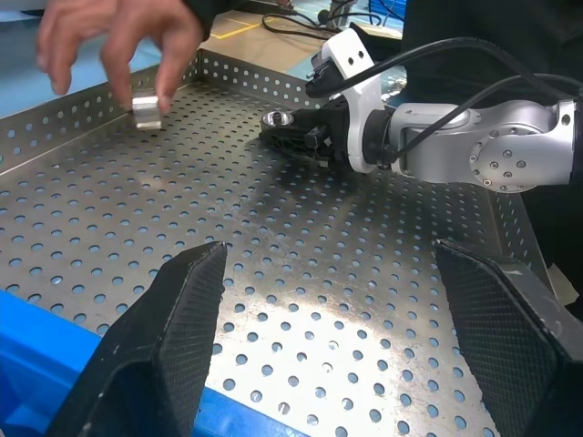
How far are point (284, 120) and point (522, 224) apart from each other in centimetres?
24.2

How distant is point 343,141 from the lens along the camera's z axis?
32.0 cm

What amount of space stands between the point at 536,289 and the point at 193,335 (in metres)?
0.071

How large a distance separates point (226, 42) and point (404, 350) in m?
0.615

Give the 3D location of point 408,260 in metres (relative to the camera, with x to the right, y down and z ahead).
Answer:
(0.091, 0.031, 0.273)

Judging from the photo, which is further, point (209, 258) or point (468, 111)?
point (468, 111)

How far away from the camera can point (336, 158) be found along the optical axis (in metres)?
0.340

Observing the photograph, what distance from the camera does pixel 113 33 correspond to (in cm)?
28.4

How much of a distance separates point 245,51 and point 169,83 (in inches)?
13.27

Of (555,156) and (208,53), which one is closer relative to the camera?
(555,156)

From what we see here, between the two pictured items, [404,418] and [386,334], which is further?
[386,334]

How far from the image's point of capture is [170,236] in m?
0.247

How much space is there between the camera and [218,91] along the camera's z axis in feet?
1.514

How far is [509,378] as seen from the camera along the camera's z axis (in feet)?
0.227

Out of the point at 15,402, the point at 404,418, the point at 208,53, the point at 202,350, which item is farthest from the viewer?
the point at 208,53

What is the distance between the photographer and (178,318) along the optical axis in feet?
0.222

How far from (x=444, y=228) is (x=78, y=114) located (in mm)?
344

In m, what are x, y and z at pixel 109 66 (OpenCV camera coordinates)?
(-0.148, -0.126, 0.290)

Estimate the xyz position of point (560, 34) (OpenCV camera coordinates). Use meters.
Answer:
(0.308, -0.212, 0.400)

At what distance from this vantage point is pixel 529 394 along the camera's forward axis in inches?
2.52

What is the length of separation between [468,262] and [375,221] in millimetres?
222

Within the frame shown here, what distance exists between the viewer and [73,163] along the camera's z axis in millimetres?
290

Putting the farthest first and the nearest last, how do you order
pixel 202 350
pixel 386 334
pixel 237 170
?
pixel 237 170 → pixel 386 334 → pixel 202 350
